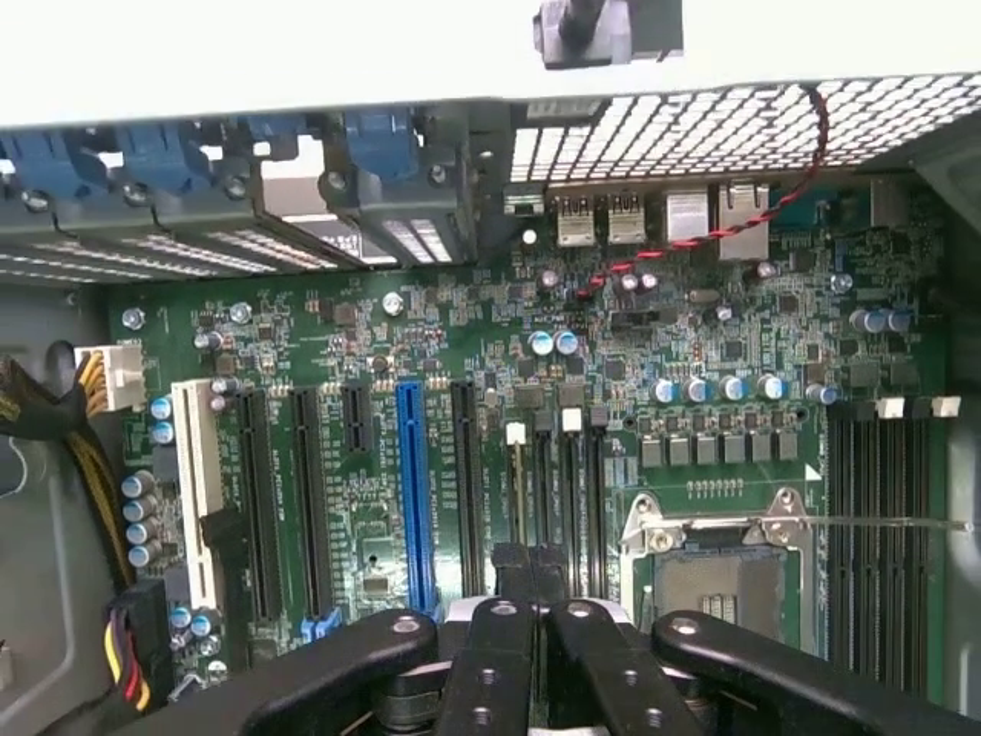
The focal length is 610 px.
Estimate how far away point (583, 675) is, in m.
0.086
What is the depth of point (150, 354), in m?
0.232
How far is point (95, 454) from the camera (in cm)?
21.6
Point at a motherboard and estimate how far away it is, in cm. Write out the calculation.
Pixel: (348, 430)
Endpoints: (126, 433), (941, 443)
Span in pixels = √((941 − 126)² + (443 − 433)²) = 815 px
Real span ≈ 31.9 cm
Distance from the camera = focal length × real span ÷ span in pixels = 610 × 31.9 ÷ 815 = 23.9 cm
